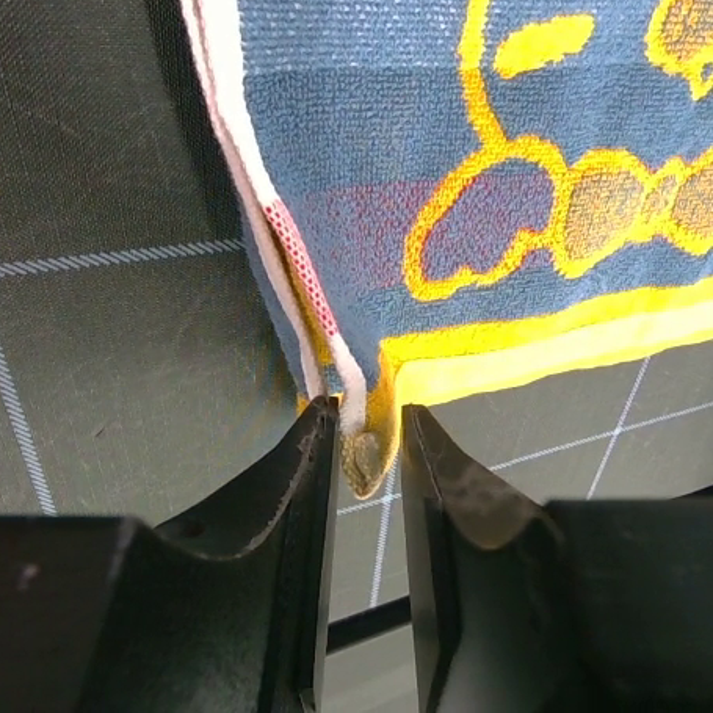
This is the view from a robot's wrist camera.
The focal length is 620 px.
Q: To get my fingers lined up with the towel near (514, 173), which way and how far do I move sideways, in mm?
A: right by 36mm
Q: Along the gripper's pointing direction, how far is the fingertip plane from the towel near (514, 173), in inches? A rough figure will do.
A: roughly 2in
